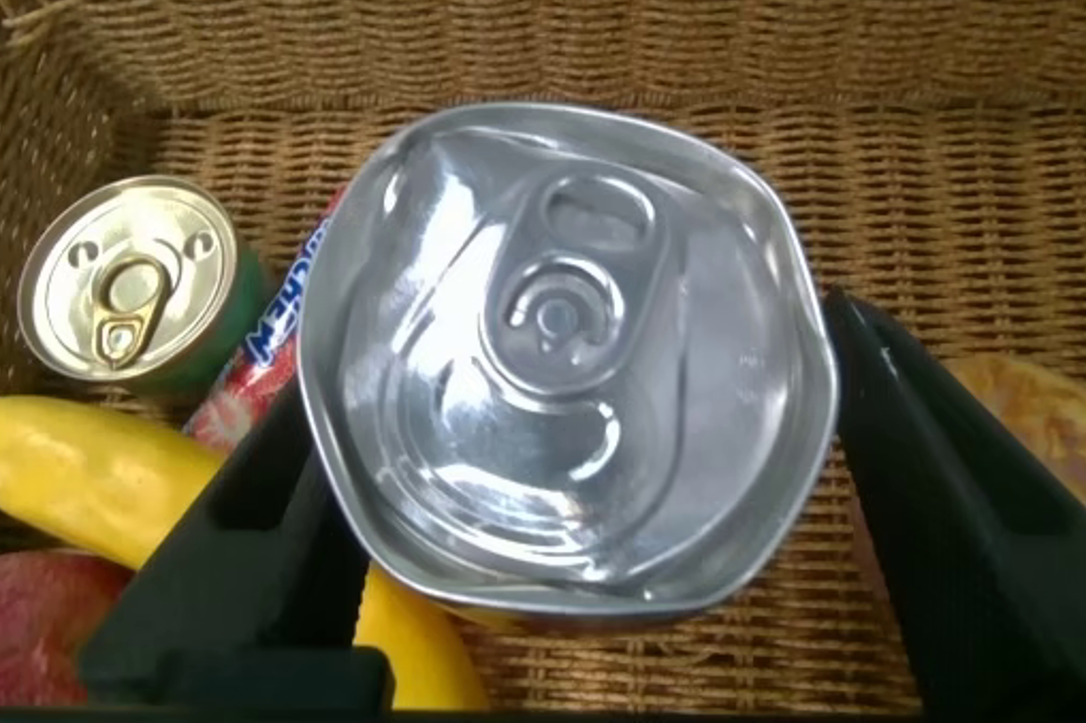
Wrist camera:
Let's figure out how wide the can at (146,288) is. Maybe 0.068 m.
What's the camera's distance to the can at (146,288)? I'd say 0.205 m.
